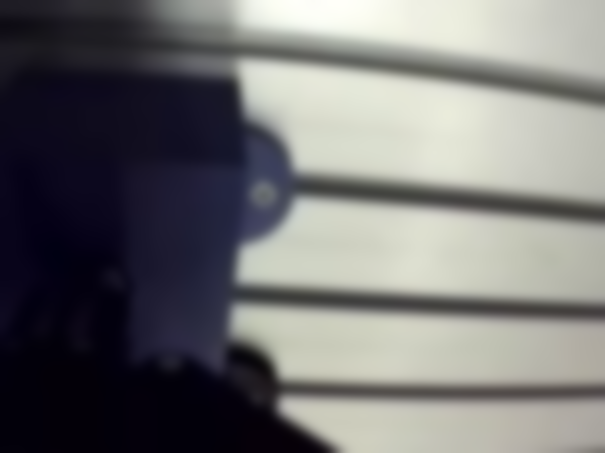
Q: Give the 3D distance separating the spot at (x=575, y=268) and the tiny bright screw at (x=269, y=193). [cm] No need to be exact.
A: Approximately 14 cm
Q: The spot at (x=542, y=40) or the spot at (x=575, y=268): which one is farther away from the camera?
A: The spot at (x=575, y=268)
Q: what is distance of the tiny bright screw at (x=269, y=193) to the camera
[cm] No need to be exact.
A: Approximately 24 cm
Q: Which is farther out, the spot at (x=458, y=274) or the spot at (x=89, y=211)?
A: The spot at (x=458, y=274)
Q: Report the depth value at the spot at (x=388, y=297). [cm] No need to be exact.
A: Approximately 29 cm
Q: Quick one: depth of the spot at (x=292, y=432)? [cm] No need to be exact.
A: Approximately 11 cm
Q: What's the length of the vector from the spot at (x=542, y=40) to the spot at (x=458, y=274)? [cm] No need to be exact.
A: Approximately 10 cm
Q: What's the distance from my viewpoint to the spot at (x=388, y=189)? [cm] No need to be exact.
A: Approximately 26 cm
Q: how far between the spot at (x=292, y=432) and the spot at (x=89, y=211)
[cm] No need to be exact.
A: Approximately 9 cm
